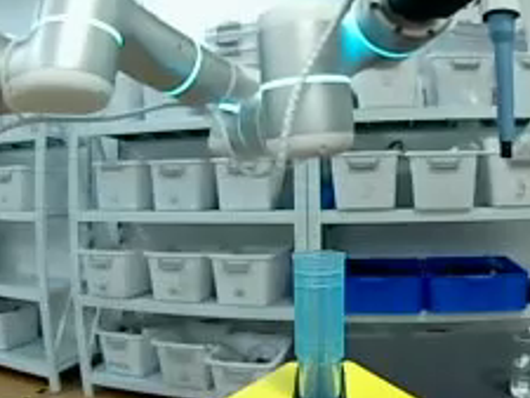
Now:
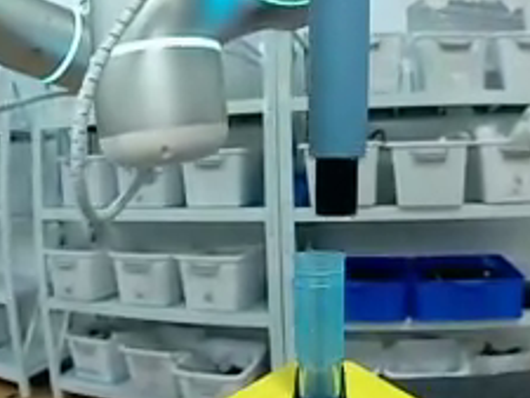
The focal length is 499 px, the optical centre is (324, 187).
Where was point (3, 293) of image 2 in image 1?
[36, 291]
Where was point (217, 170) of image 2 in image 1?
[249, 177]
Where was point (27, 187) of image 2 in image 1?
[62, 190]
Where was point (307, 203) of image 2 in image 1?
[333, 206]
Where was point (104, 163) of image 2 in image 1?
[142, 168]
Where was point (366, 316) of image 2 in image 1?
[385, 309]
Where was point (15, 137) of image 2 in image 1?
[50, 143]
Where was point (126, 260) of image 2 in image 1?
[160, 259]
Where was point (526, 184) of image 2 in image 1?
[529, 190]
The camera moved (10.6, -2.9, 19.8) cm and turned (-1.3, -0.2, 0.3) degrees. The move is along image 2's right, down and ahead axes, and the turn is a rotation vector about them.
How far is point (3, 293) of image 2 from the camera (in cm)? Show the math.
Match in image 1: (36, 291)
Lens distortion: too large to triangulate
Estimated depth ≈ 208.2 cm
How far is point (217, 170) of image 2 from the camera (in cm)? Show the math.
Match in image 1: (249, 177)
Lens distortion: small
With the camera's turn undone = (249, 177) rotated by (1.3, 0.2, -0.3) degrees = (251, 166)
Parallax in x = 251 − 217 = 34 px
Pixels from centre = 251 − 324 = -73 px
Depth = (focal length × move right − pixels from centre × move ahead) ÷ parallax = (499 × 10.6 − (-73) × 19.8) ÷ 34 = (5289.4 − (-1445.4)) ÷ 34 = 6734.8 ÷ 34 = 198.1 cm
